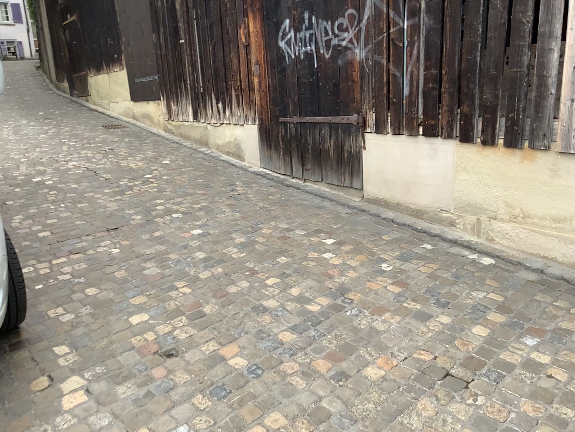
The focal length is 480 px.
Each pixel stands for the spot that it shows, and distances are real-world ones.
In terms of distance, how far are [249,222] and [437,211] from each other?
5.19 ft

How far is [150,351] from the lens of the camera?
7.99 ft

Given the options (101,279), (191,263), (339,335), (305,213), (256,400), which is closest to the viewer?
(256,400)

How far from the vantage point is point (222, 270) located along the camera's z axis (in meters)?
3.32

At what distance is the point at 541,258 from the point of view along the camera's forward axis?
10.7ft

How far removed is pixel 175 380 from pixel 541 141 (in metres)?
2.62

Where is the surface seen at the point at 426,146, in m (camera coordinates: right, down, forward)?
(1.14, -0.55, 3.79)

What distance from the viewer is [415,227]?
3982 mm

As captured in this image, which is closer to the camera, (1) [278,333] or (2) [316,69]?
(1) [278,333]

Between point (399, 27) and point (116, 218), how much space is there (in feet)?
9.57

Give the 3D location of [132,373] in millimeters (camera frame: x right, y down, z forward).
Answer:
(-712, 745, 2268)

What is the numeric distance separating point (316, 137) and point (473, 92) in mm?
1802

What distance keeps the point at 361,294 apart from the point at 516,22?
197cm

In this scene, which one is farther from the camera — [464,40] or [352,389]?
[464,40]

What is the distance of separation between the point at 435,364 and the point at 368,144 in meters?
2.43

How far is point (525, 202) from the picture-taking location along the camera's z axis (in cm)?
326

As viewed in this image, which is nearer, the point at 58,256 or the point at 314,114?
the point at 58,256

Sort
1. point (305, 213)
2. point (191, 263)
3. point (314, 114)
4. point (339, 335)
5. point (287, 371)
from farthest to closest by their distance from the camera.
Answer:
point (314, 114)
point (305, 213)
point (191, 263)
point (339, 335)
point (287, 371)

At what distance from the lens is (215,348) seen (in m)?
2.44

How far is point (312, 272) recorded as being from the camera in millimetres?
3244

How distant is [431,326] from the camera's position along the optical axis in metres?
2.57

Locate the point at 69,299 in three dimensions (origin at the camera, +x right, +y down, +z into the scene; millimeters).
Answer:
(-1316, 512, 2955)

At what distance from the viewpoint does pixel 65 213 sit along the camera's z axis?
448 cm
